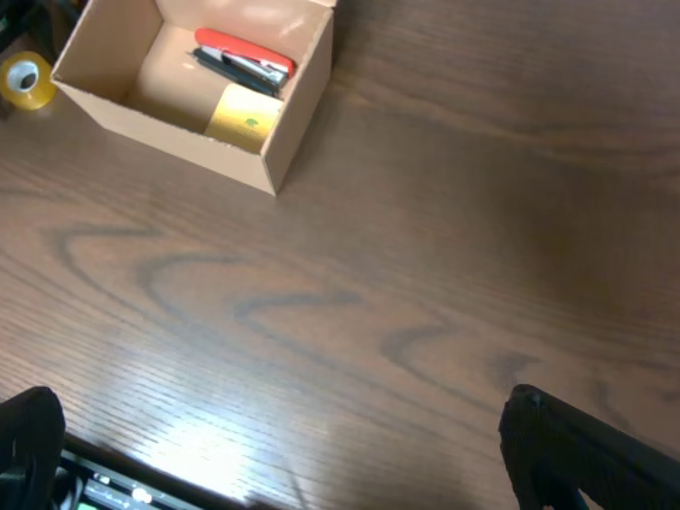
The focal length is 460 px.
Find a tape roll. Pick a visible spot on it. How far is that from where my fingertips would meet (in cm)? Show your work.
Where the fingertips would meet: pixel (274, 421), depth ~ 9.5 cm
Tape roll: pixel (26, 85), depth ~ 47.0 cm
Forward = object depth - fingertip depth = 47.0 - 9.5 = 37.5 cm
Right of the fingertips ~ -25.6 cm
Down from the fingertips ~ -20.7 cm
Distance = sqrt(forward**2 + right**2 + down**2) = sqrt(37.5**2 + (-25.6)**2 + (-20.7)**2) = 49.9 cm
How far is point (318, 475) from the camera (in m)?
0.391
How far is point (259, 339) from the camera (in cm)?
41.4
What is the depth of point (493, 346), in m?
0.394
